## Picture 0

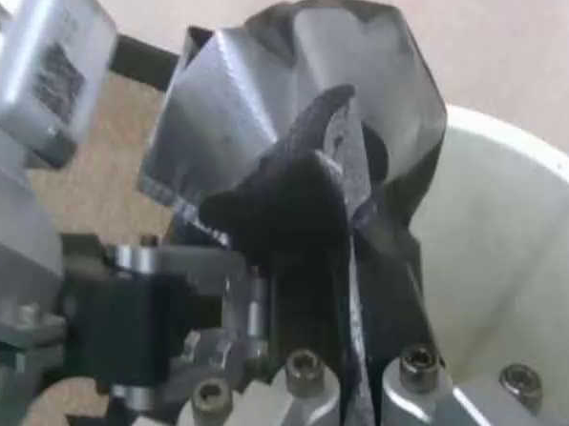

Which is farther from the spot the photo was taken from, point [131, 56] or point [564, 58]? Point [131, 56]
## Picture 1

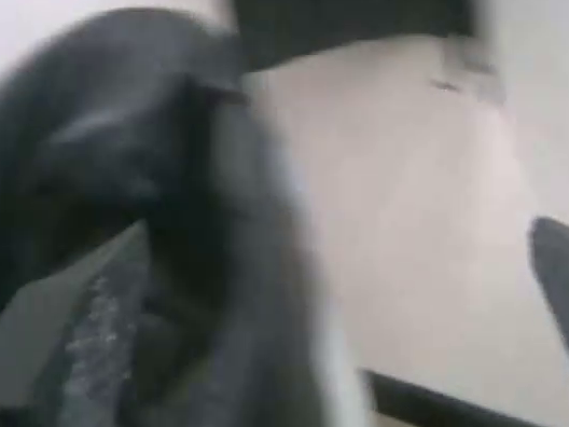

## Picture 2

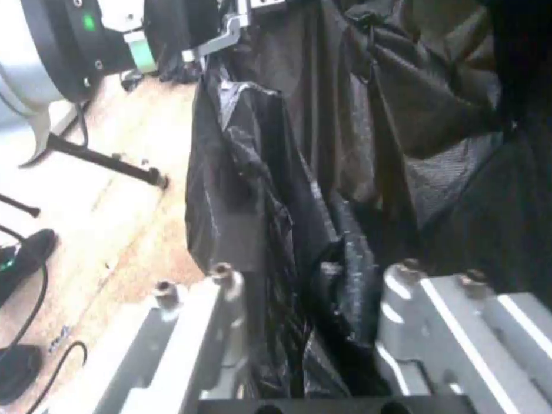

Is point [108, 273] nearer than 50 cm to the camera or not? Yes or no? No
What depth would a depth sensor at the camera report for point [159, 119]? 101.4 cm
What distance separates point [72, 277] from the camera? 84.1 cm
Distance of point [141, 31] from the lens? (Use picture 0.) 63.2 cm
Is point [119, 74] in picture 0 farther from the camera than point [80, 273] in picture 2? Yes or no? No
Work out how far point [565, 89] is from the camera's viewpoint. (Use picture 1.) 43.0 cm
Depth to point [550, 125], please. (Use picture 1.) 45.0 cm
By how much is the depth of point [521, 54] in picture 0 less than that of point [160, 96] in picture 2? 64.8 cm
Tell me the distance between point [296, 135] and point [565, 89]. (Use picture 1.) 27.5 cm
